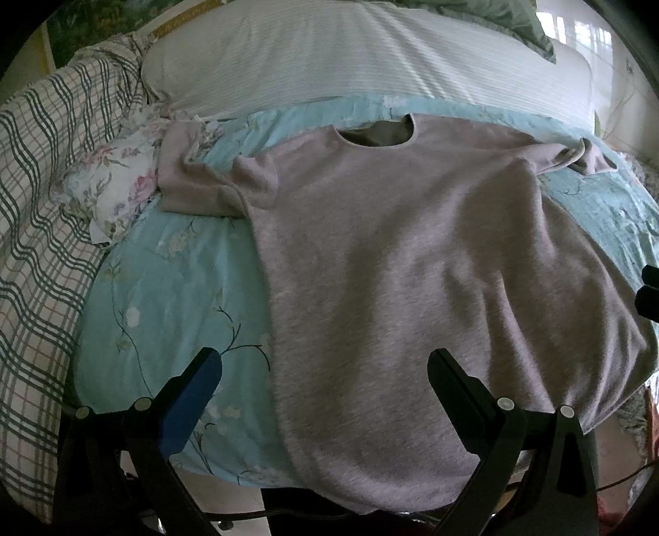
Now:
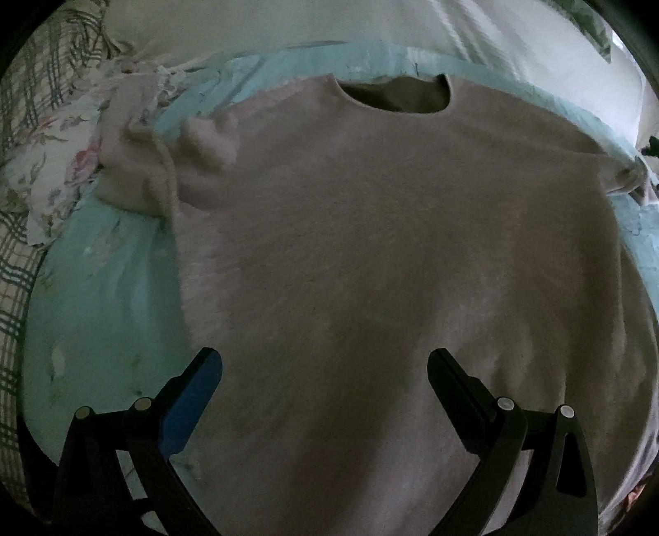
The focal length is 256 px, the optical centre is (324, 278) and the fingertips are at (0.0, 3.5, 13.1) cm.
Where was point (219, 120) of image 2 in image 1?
[260, 158]
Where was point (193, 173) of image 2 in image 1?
[249, 190]
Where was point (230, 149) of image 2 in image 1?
[272, 176]
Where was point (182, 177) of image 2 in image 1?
[244, 192]
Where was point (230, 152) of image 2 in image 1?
[273, 178]
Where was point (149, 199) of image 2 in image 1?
[222, 205]
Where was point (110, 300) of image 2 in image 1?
[191, 266]
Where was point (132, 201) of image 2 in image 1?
[205, 207]
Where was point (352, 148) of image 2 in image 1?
[349, 172]
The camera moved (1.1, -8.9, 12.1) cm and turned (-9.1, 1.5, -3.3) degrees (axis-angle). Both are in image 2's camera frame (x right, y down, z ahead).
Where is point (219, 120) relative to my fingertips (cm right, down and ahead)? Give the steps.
Same point in image 1: (260, 158)
Lens distortion: too large to triangulate
Depth ~ 21.9 cm
Right of the camera ~ -11.2 cm
Down from the camera ~ -16.8 cm
Offset = (right, down, depth) - fingertips = (-11.2, -16.8, 21.9) - (0.0, 3.5, 13.1) = (-11.2, -20.3, 8.8) cm
Would the fingertips close on that exact spot? no
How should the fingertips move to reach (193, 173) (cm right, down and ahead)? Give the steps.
Same point in image 1: (249, 190)
Lens distortion: too large to triangulate
Depth ~ 19.5 cm
Right of the camera ~ -11.7 cm
Down from the camera ~ -9.4 cm
Offset = (right, down, depth) - fingertips = (-11.7, -9.4, 19.5) - (0.0, 3.5, 13.1) = (-11.7, -12.9, 6.4) cm
Would the fingertips close on that exact spot? no
